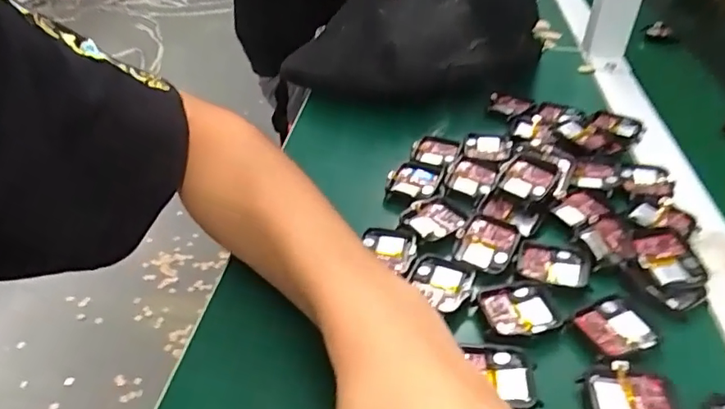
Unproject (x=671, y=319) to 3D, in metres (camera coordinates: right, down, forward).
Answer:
(0.177, 0.066, 0.309)

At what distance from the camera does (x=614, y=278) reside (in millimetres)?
327

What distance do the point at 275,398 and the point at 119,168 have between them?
6.15 inches

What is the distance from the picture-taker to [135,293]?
1.319 m

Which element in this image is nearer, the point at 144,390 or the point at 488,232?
the point at 488,232

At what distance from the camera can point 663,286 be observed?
0.316 meters

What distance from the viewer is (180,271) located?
1.383 meters

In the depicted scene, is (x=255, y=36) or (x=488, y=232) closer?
(x=488, y=232)

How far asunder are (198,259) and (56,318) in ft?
1.191

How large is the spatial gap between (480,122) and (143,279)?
112.7 centimetres

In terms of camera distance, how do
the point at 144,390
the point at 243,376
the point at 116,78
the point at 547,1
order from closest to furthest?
the point at 243,376, the point at 116,78, the point at 547,1, the point at 144,390

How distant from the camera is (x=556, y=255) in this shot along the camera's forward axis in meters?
0.345

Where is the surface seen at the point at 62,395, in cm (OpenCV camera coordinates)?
(-61.7, 39.2, 110.7)

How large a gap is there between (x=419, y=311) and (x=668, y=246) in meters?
0.187

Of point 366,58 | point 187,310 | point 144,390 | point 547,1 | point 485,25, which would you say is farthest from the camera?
point 187,310

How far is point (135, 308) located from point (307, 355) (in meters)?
1.135

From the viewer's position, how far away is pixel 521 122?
1.577 feet

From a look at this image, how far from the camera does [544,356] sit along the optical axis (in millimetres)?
284

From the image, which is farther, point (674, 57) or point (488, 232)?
point (674, 57)

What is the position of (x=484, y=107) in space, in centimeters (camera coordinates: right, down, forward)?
(11.2, -8.9, 49.5)

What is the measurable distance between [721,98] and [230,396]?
2.125 feet

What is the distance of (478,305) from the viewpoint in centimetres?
31.3

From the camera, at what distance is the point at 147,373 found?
1155 mm
